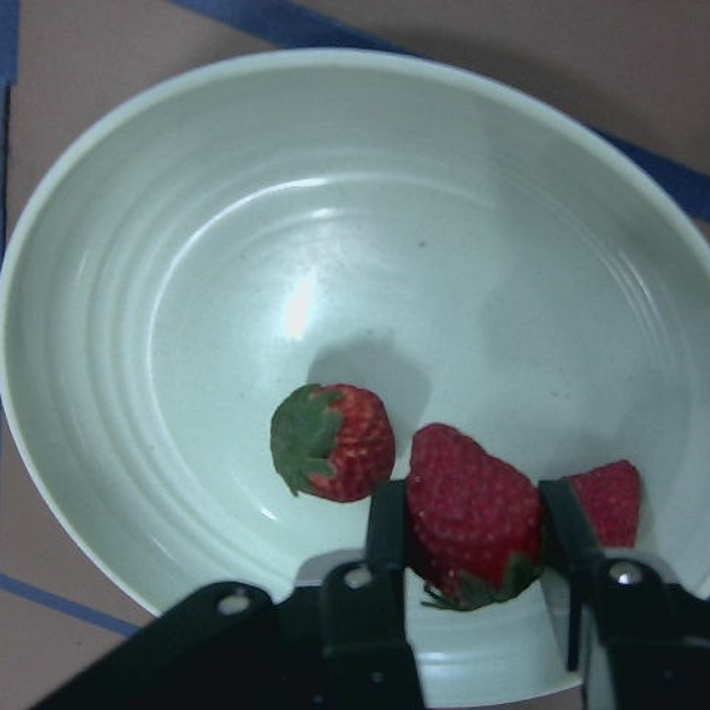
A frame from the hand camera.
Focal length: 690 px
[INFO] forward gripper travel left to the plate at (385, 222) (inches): 0.8
